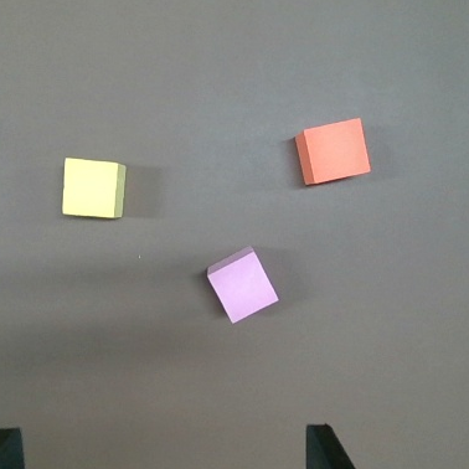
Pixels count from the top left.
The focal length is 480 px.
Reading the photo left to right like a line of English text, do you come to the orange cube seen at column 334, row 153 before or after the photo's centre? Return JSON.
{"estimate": "after"}

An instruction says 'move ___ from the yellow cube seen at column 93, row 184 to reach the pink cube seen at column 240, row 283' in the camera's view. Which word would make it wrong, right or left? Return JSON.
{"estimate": "left"}

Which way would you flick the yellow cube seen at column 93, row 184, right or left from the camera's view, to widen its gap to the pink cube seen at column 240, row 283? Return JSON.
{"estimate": "left"}

